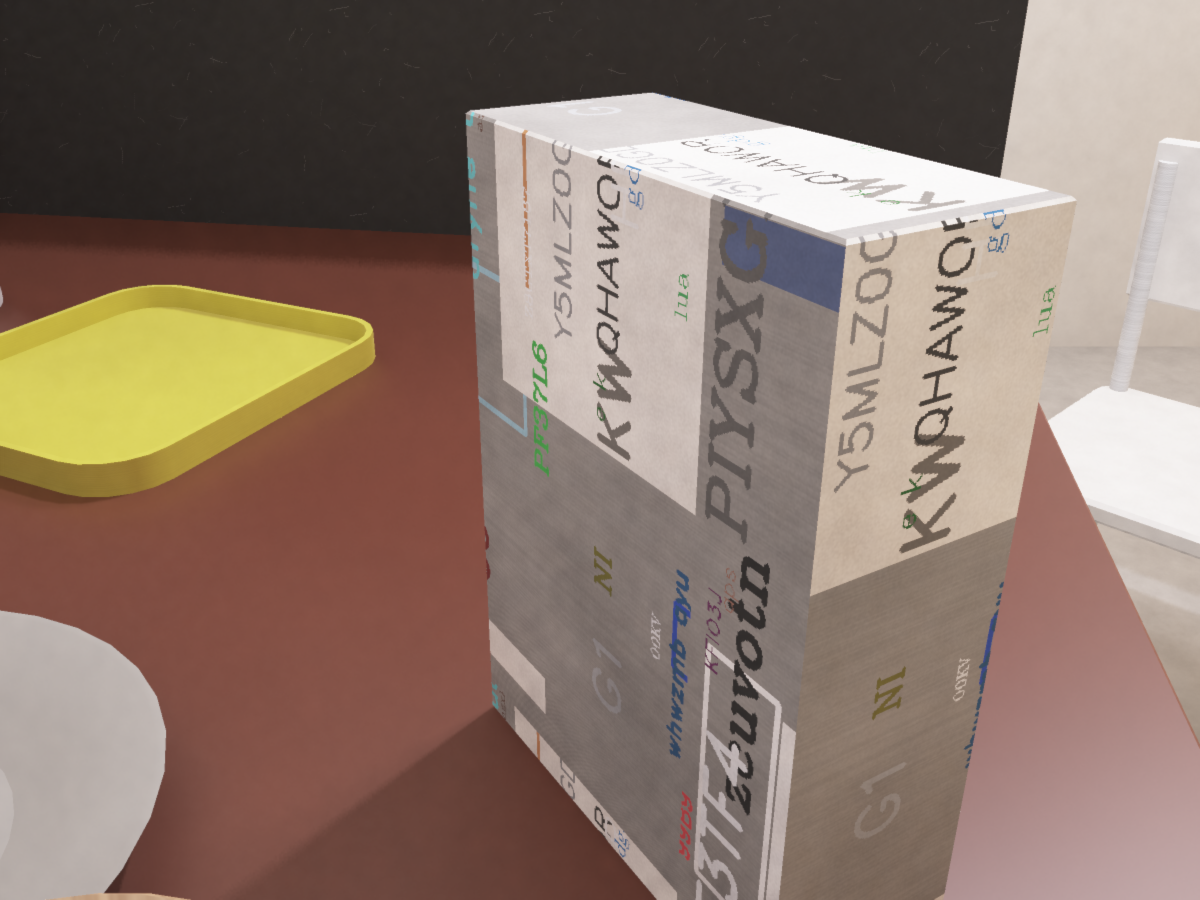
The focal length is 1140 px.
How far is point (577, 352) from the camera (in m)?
0.281
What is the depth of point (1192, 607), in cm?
208.6
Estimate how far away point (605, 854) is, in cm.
33.0
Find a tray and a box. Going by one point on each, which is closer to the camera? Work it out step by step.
Tray: at (159, 383), depth: about 63.3 cm
Box: at (751, 480), depth: about 23.1 cm
Compare the depths: 23.1 < 63.3
Closer: box
